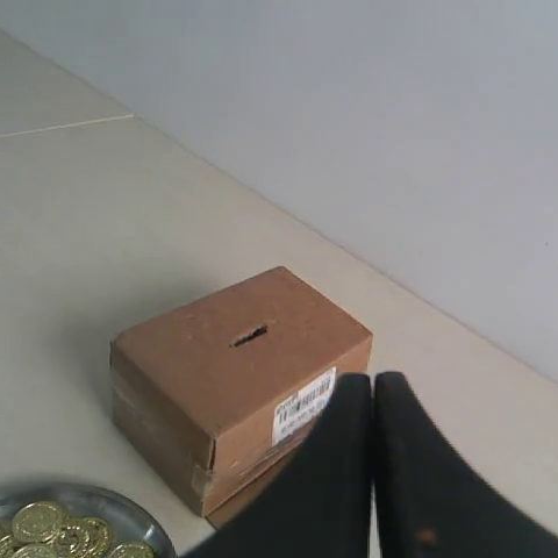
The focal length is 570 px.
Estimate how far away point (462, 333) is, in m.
0.779
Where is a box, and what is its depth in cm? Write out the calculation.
Pixel: (217, 372)
Endpoints: (144, 458), (315, 288)
Apparent size = √((315 − 144)² + (458 − 288)²) = 241 px
Real size ≈ 21.7 cm
Depth = focal length × real size / apparent size = 570 × 21.7 / 241 = 51.3 cm
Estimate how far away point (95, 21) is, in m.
1.037
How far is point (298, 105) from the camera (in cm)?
82.4
